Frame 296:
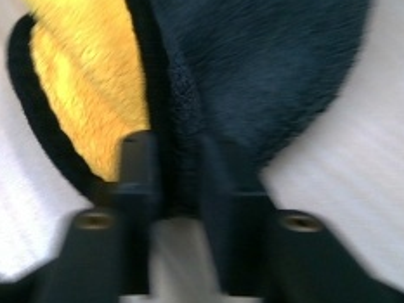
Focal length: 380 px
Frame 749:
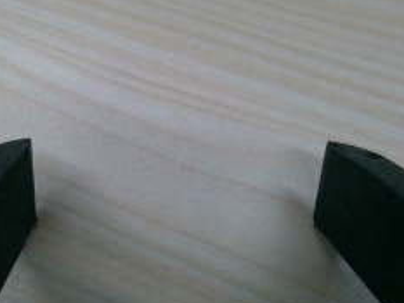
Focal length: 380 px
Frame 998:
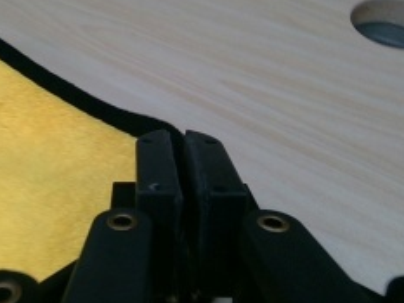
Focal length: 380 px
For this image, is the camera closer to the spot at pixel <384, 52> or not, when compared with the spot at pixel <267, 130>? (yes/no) no
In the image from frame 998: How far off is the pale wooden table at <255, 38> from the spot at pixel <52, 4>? 14.1 cm
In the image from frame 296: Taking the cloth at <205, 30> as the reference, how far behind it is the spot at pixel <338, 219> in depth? 2.3 cm
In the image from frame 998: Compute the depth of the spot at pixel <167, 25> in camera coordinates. 23.3 cm
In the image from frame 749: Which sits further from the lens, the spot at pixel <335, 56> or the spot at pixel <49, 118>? the spot at pixel <335, 56>
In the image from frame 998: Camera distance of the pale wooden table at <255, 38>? 22.6 cm
